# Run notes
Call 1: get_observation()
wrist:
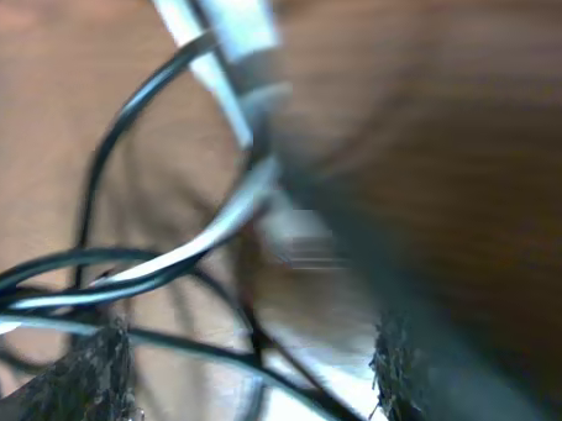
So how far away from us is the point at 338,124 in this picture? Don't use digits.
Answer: Ten centimetres.
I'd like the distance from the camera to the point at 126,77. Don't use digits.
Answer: Thirteen centimetres.
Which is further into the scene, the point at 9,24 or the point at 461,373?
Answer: The point at 9,24.
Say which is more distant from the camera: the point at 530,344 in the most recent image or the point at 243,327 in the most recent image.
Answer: The point at 243,327 in the most recent image.
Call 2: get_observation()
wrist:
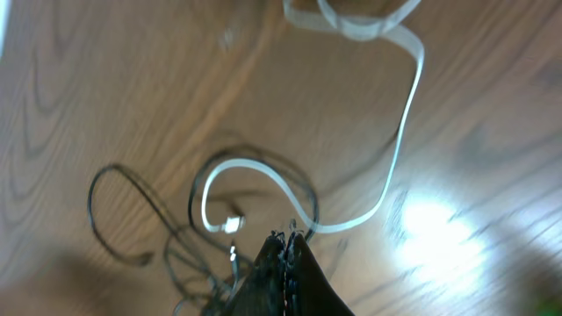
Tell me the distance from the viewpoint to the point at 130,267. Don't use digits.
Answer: Forty-four centimetres.
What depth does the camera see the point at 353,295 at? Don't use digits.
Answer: Thirty-one centimetres.
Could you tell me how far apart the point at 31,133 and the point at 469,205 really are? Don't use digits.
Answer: Sixty centimetres.
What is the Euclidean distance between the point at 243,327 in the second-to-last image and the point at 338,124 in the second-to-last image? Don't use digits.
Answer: Six centimetres.
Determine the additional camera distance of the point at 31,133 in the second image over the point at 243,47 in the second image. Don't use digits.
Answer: Seventeen centimetres.
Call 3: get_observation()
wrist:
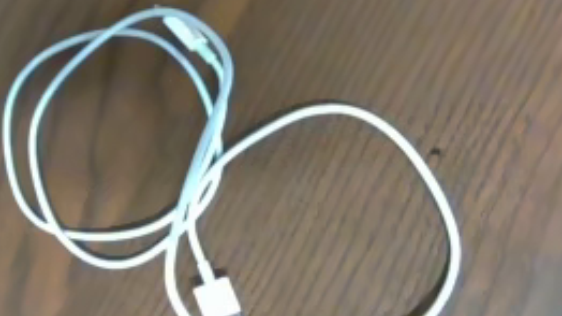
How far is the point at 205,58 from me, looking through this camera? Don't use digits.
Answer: Twenty-seven centimetres.
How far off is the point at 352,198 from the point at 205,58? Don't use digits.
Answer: Eight centimetres.
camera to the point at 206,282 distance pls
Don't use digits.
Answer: Twenty-six centimetres.
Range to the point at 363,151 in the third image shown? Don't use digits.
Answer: Twenty-six centimetres.
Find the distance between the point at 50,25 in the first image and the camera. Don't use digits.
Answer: Fifteen centimetres.
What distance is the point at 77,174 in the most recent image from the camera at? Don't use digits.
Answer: Twenty-seven centimetres.
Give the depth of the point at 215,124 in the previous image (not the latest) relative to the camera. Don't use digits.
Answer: Thirty-one centimetres.
